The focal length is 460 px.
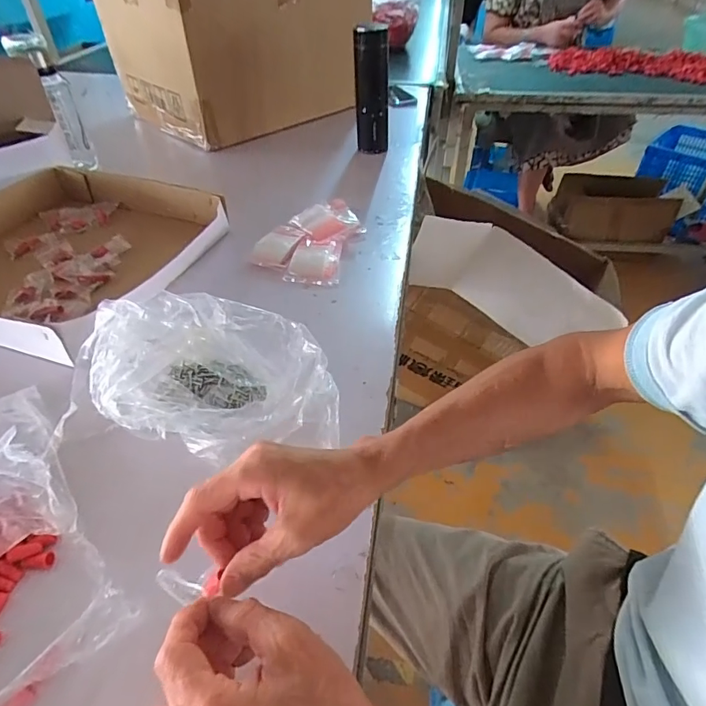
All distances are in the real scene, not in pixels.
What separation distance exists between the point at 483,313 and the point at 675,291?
1662mm

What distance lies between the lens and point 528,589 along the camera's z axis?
0.455 metres

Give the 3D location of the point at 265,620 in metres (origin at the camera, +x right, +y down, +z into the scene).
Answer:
(-0.051, 0.155, 0.264)

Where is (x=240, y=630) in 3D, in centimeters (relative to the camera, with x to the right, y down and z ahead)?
(-6.5, 16.2, 26.7)

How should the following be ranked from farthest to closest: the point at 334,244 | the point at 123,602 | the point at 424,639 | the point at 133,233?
the point at 133,233 → the point at 334,244 → the point at 424,639 → the point at 123,602

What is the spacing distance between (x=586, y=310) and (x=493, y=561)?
2.342ft

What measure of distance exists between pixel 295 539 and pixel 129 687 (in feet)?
0.498

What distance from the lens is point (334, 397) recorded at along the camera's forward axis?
17.38 inches

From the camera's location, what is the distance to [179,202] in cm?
75.7

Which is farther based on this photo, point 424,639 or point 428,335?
point 428,335

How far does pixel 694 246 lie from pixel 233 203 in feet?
6.771

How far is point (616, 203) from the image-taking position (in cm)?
199.9

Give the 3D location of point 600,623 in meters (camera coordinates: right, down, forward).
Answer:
(0.196, 0.214, 0.362)

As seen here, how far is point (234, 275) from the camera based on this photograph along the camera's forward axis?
65.0cm

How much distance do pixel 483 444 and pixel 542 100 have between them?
1450mm

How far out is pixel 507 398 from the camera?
1.226ft

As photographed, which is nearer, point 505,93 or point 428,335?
point 428,335

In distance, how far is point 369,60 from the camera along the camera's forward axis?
2.931 ft

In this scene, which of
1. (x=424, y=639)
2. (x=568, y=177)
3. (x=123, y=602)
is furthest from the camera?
(x=568, y=177)

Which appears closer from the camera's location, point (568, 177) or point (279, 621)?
point (279, 621)

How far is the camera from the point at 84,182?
809 millimetres

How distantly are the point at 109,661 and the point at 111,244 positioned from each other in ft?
1.935

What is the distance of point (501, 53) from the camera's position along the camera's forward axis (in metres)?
1.742
